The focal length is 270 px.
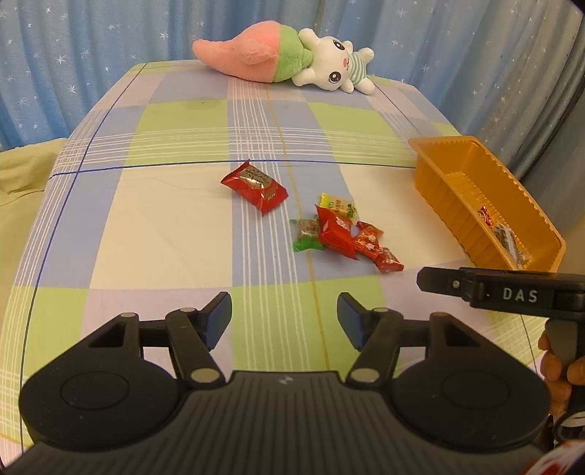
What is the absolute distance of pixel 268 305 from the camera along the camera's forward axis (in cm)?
23.7

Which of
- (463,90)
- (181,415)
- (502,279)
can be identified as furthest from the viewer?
(463,90)

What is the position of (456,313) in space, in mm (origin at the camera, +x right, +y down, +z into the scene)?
(192, 92, 253)

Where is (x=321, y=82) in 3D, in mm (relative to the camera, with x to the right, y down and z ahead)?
(73, -299, 489)

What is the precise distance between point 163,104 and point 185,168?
0.192 m

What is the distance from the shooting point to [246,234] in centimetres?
27.9

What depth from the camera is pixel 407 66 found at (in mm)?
662

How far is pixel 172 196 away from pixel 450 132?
58.8cm

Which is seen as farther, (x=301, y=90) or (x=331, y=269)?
(x=301, y=90)

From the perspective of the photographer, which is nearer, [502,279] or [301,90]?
[502,279]

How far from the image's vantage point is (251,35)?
0.412m

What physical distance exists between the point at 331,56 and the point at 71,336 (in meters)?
0.594

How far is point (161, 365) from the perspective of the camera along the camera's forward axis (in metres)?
0.182

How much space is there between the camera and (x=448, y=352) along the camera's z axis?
0.061m

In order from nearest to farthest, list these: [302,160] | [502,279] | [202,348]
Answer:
[202,348], [502,279], [302,160]

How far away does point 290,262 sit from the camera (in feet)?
0.874

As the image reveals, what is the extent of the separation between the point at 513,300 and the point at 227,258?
9.35 inches

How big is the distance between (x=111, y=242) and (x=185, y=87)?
1.192ft

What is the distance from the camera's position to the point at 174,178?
311 mm

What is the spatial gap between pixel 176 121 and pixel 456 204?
16.48 inches

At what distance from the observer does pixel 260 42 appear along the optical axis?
40.6cm

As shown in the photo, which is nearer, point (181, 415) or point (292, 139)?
point (181, 415)

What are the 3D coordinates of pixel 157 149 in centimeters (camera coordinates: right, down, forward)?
(-17.8, -11.3, 33.7)
